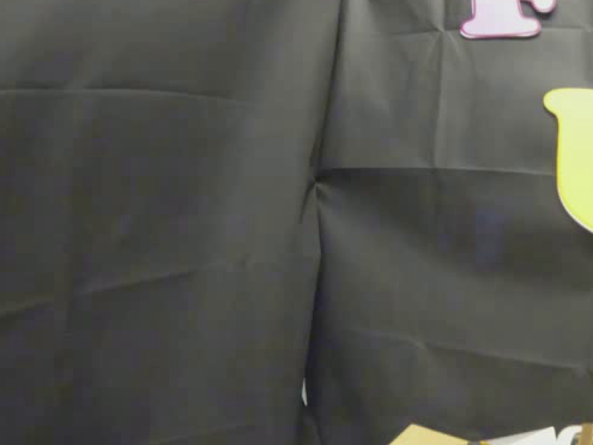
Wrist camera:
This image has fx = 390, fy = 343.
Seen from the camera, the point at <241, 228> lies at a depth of 64cm.
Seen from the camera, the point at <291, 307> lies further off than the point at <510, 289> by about 17cm.
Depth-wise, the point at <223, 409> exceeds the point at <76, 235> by 13cm.
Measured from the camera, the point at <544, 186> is 50cm away.
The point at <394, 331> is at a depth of 65cm.
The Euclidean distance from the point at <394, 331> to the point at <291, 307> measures 20cm.
